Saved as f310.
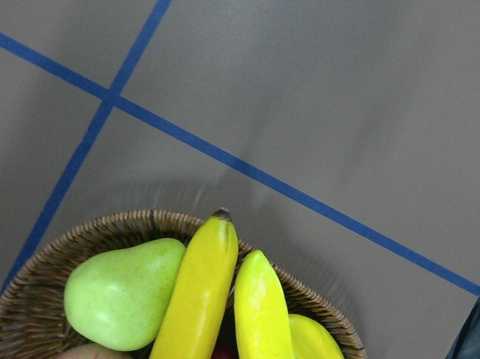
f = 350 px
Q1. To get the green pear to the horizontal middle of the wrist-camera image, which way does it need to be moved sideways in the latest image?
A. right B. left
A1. A

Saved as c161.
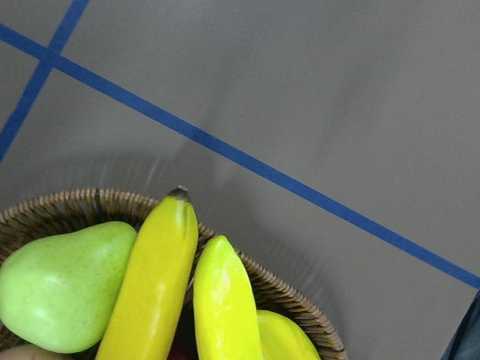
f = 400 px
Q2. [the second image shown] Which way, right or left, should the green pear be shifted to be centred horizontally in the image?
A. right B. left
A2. A

